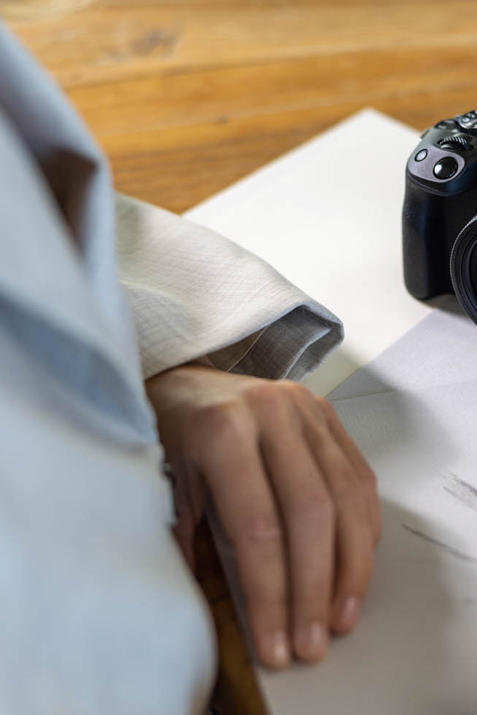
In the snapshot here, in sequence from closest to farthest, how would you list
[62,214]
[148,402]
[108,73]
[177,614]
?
1. [177,614]
2. [62,214]
3. [148,402]
4. [108,73]

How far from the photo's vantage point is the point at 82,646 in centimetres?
34

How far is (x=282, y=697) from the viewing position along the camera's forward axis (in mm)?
436

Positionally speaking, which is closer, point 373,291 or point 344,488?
point 344,488

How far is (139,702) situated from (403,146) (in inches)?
18.7

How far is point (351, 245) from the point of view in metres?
0.69

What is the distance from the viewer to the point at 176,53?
0.85 m

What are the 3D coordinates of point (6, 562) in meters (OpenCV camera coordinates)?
(-0.06, 0.05, 0.31)

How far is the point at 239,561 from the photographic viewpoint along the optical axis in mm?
467

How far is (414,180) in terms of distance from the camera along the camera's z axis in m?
0.61

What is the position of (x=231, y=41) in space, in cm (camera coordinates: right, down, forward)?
(0, -22, 86)

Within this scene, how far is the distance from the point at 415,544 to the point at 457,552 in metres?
0.02

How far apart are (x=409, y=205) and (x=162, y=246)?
0.12m

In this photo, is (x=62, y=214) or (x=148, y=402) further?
(x=148, y=402)

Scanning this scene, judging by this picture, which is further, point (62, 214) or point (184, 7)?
point (184, 7)

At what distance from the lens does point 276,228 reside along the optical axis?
697 millimetres

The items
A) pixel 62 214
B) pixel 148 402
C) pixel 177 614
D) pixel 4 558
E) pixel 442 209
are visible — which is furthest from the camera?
pixel 442 209

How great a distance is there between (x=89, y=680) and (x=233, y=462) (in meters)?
0.15

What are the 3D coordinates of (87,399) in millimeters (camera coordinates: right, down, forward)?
(-45, 13, 389)

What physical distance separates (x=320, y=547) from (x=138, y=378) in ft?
0.33

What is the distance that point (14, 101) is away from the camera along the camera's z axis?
0.43 meters

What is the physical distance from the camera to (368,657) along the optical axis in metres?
0.45

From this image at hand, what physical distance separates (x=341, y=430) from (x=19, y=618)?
0.22 meters
